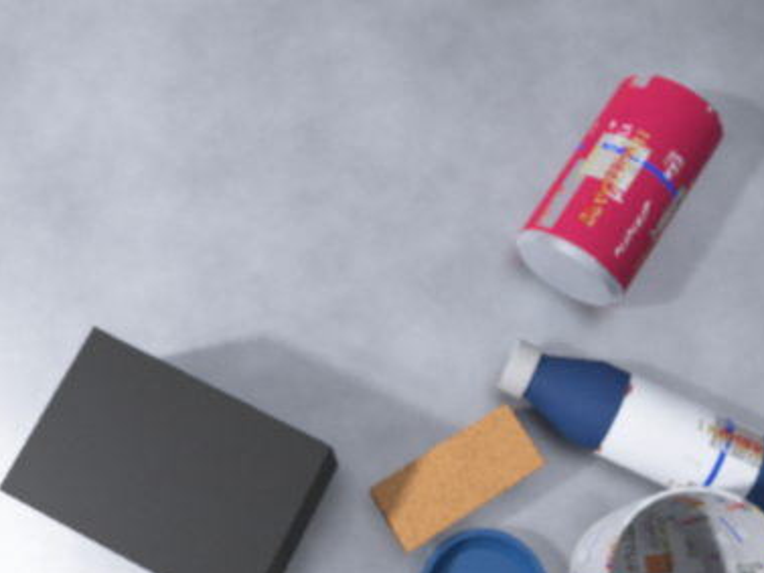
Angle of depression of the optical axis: 75 degrees
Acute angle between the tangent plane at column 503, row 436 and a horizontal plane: 0 degrees
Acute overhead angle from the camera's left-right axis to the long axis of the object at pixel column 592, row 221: 56 degrees
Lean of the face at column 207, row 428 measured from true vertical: 90 degrees
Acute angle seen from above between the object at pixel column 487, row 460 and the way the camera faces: 56 degrees
